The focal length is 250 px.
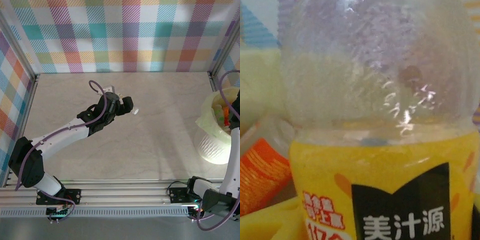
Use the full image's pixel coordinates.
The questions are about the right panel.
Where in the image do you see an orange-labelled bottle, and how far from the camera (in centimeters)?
(248, 176), 21.4 centimeters

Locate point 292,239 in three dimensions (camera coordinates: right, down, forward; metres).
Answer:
(-0.018, 0.032, 0.069)

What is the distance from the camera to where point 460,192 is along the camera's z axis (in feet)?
0.206

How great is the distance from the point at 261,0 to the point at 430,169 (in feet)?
1.175

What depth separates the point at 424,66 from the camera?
66 mm

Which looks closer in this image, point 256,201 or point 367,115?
point 367,115

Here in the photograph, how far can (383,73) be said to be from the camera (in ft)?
0.209

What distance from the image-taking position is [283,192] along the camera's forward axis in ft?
0.793

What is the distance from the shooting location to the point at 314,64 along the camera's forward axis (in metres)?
0.071

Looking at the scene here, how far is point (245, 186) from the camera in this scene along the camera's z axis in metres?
0.217

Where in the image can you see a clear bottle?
(379, 150)

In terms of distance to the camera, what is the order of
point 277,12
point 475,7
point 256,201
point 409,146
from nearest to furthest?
point 409,146 < point 475,7 < point 256,201 < point 277,12

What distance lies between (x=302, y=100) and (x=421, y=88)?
33mm

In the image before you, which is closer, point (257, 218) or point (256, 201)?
point (257, 218)

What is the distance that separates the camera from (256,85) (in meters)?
0.204

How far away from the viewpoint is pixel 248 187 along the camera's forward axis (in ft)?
0.713

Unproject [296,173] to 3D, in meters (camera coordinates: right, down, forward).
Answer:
(-0.017, 0.014, 0.068)

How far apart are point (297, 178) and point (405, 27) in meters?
0.050

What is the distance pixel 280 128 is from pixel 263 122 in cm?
1.5
